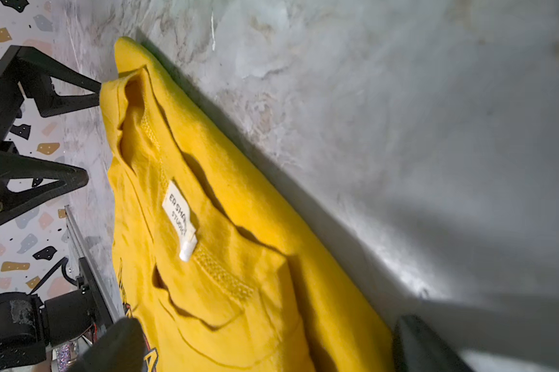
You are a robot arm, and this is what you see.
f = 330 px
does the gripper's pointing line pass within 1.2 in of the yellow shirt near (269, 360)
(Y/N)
Y
